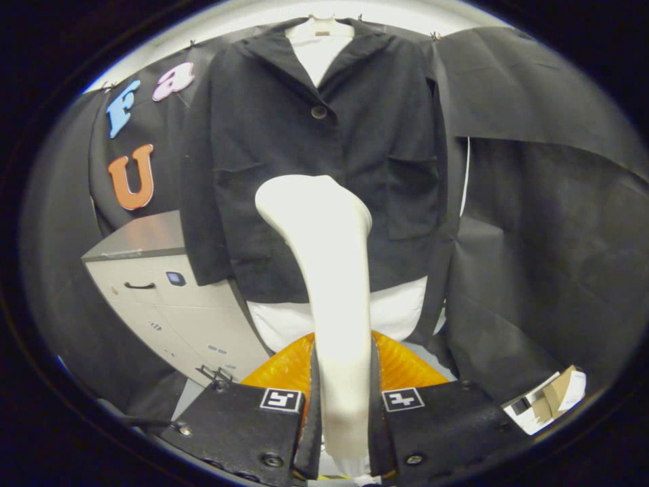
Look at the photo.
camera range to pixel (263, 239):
12 in.
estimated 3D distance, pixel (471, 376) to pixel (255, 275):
46 in.
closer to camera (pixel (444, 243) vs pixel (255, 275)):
Pixel (255, 275).
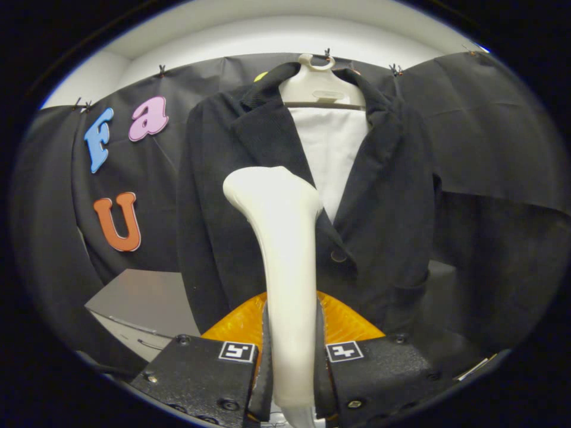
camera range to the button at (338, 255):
8 in.
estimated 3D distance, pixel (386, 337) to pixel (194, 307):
10 in.
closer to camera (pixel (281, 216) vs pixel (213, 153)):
Pixel (281, 216).
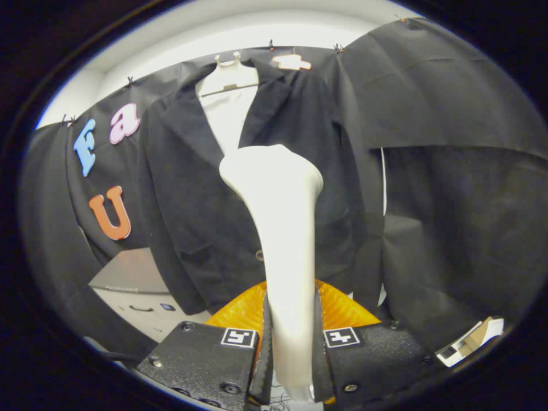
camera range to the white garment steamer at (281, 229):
5 in.
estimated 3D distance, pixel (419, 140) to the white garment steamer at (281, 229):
25 in.
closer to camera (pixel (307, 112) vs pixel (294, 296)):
Pixel (294, 296).
